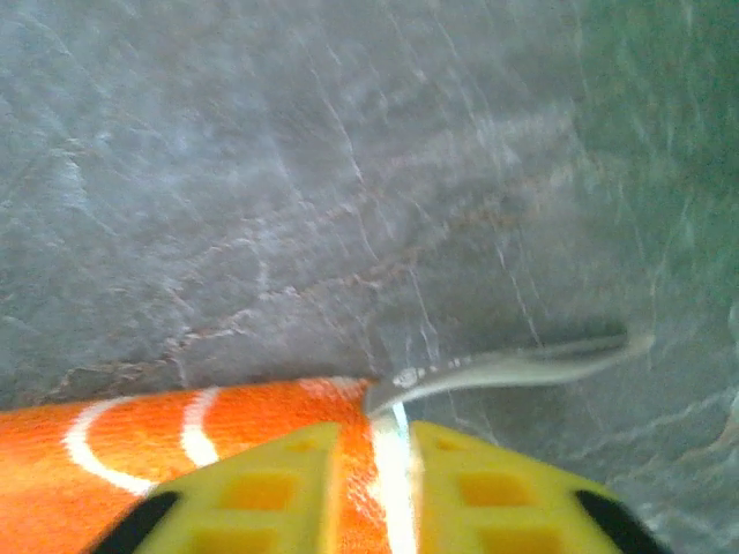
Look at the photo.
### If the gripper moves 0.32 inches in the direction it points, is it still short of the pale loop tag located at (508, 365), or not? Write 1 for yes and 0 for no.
1

